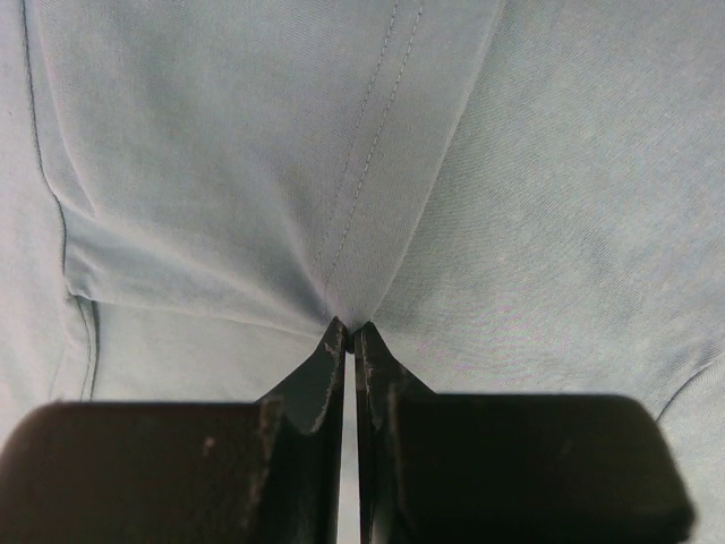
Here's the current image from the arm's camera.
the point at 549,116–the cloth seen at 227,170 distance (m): 0.099
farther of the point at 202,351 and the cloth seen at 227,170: point at 202,351
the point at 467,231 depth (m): 0.140
